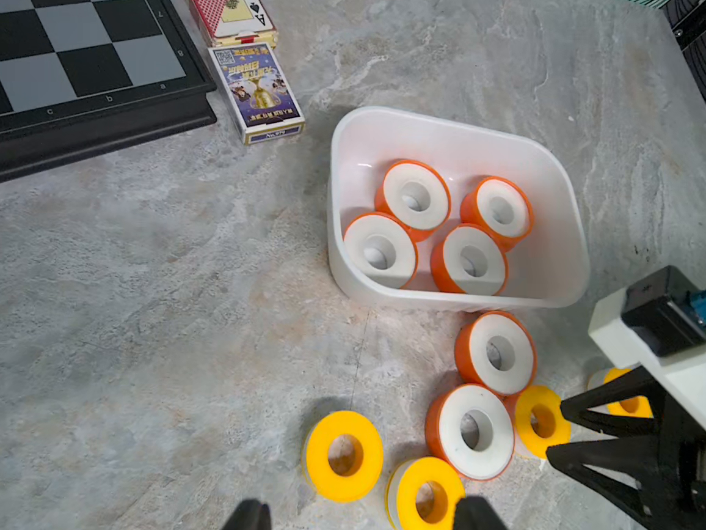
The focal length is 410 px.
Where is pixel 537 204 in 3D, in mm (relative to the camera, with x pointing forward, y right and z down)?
(432, 196, -59)

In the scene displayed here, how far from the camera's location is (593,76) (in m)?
0.588

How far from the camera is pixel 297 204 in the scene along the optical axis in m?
0.380

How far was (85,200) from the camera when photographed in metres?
0.326

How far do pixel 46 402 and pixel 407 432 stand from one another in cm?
26.0

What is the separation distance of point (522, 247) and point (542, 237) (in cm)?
2.1

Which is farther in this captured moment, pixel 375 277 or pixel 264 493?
pixel 375 277

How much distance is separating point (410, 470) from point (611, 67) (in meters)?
0.623

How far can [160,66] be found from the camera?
340 mm

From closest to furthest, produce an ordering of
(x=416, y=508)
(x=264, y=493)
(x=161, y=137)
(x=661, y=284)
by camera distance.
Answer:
(x=661, y=284)
(x=264, y=493)
(x=416, y=508)
(x=161, y=137)

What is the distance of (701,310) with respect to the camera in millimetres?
200

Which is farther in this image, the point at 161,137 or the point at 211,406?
the point at 161,137

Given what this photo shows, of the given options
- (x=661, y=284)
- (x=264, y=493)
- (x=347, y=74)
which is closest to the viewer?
(x=661, y=284)

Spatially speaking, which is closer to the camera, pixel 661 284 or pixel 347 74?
pixel 661 284

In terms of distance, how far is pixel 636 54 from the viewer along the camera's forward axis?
2.119 feet

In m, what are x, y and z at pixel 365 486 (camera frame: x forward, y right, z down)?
(0.298, 0.009, 0.153)

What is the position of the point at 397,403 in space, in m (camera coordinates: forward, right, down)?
(0.344, 0.038, 0.110)

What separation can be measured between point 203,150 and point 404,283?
20.9 cm

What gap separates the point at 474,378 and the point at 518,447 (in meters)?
0.066

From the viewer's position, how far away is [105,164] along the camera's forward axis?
34.1 cm

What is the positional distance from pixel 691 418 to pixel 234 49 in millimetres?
440

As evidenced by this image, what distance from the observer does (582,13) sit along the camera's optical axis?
0.642 metres

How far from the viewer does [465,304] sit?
339 mm
